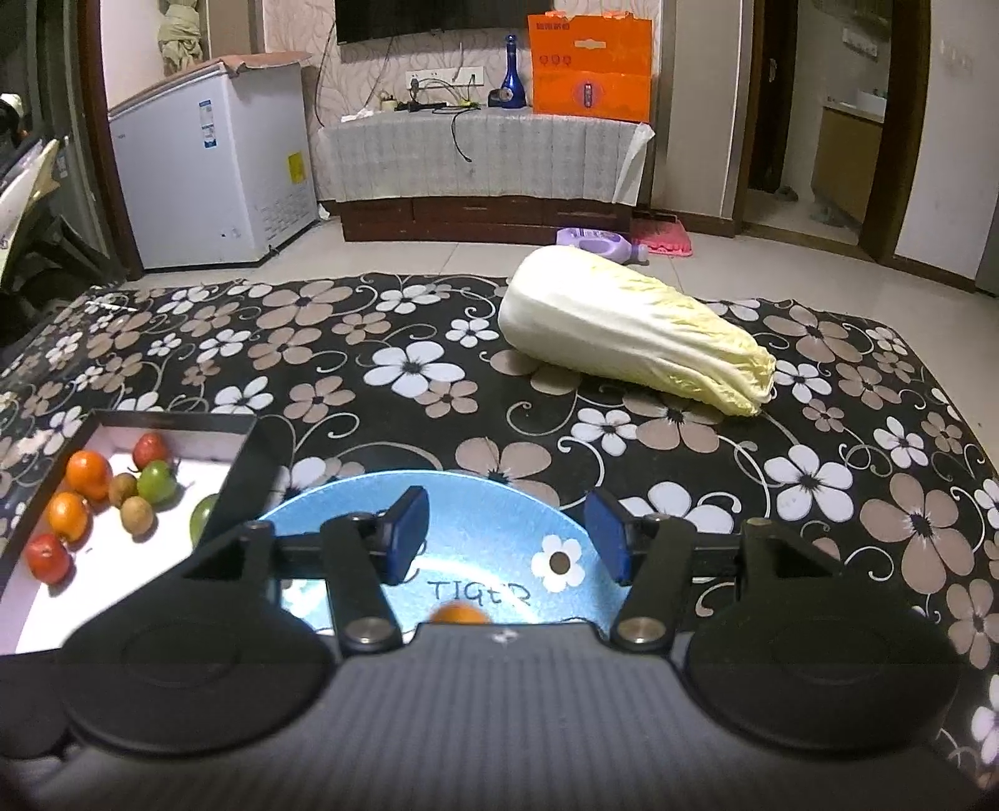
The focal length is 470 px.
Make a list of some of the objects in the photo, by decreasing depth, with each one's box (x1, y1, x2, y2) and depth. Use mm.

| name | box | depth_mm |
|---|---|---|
| blue glass bottle | [500, 34, 526, 109] | 1536 |
| purple plastic bottle | [556, 228, 649, 265] | 1514 |
| black television | [335, 0, 551, 44] | 1477 |
| white chest freezer | [109, 54, 317, 270] | 1390 |
| orange paper bag | [528, 12, 652, 123] | 1247 |
| red tomato | [132, 432, 170, 471] | 243 |
| green fruit | [137, 460, 177, 505] | 227 |
| brown fruit | [108, 473, 137, 509] | 220 |
| blue plate | [263, 470, 627, 639] | 216 |
| brown fruit | [120, 496, 154, 537] | 209 |
| green fruit | [189, 493, 218, 545] | 205 |

